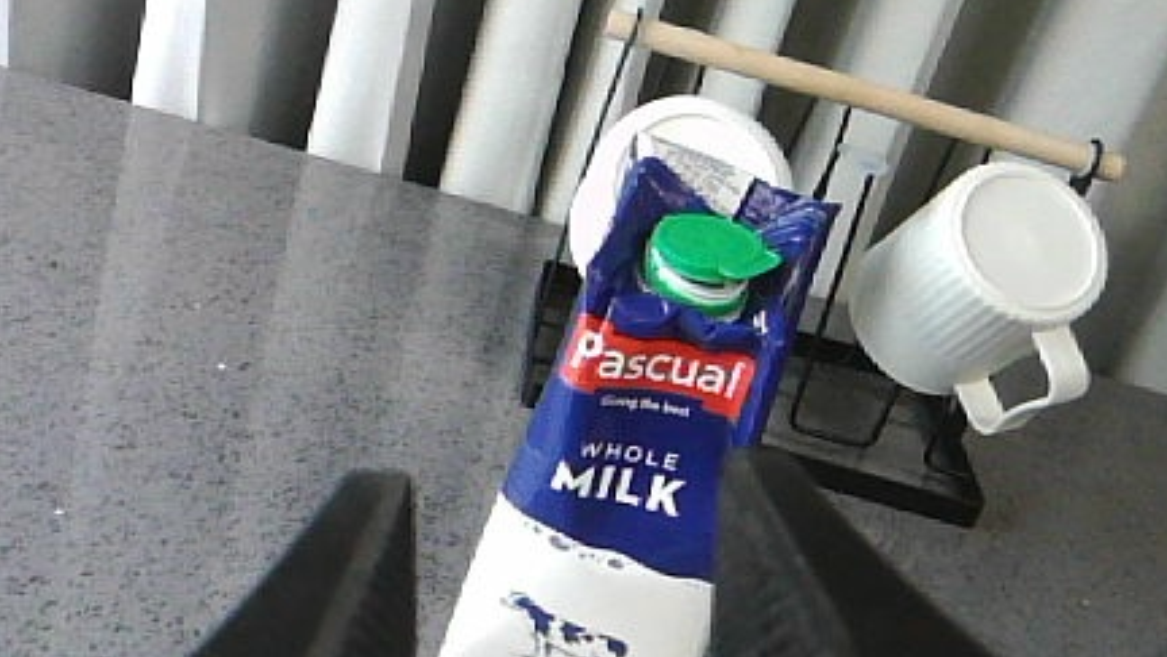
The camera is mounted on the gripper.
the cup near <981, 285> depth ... 55.6 cm
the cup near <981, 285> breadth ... 11.6 cm
